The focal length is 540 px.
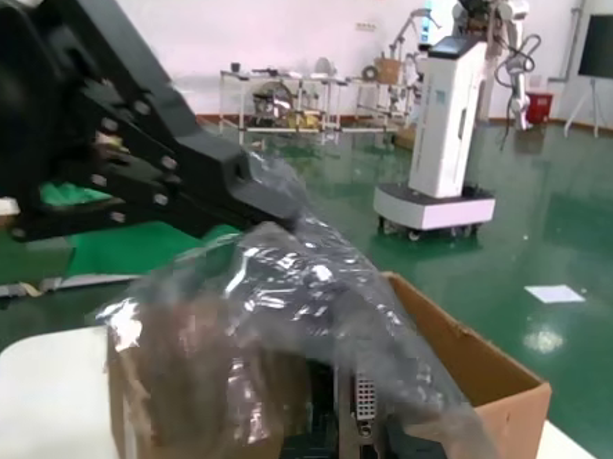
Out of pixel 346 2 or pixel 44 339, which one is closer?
pixel 44 339

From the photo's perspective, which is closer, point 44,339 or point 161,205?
point 161,205

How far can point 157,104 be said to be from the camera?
200mm

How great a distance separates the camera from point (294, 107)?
238.50 inches

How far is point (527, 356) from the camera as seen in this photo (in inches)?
81.91

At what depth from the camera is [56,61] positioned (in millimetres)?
203

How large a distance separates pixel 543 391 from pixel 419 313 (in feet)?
0.590

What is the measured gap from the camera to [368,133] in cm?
631.0

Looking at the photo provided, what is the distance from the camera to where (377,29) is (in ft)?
20.427

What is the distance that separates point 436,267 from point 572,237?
1176 mm

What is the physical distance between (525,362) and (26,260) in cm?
229.9

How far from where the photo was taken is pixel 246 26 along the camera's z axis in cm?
592.3

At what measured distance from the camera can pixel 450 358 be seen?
53.3 centimetres

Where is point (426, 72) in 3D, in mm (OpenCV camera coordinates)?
(658, -857, 2929)

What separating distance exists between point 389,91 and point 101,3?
19.943 feet

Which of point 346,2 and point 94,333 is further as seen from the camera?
point 346,2

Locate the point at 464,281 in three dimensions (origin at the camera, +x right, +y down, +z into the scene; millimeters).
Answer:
(799, 263, 2712)

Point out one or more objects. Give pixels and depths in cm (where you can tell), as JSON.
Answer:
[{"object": "bag", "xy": [288, 295]}, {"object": "box", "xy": [480, 378], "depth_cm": 49.2}]
